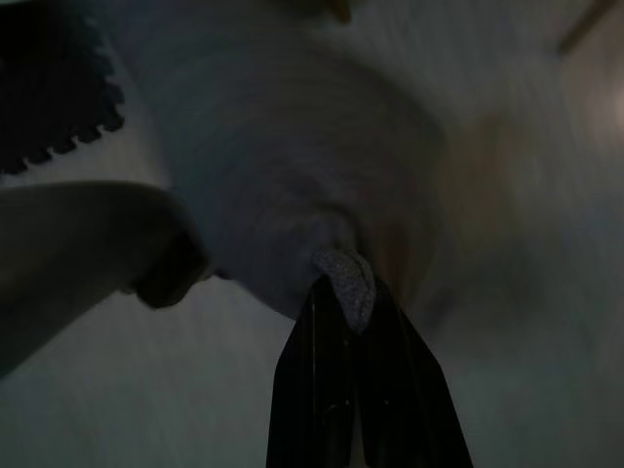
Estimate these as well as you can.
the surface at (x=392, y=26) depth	63.8 cm
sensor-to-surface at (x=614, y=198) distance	56.7 cm
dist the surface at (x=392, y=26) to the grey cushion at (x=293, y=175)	61.7 cm
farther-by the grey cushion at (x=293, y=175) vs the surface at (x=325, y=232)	2.5 cm
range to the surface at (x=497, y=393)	58.9 cm
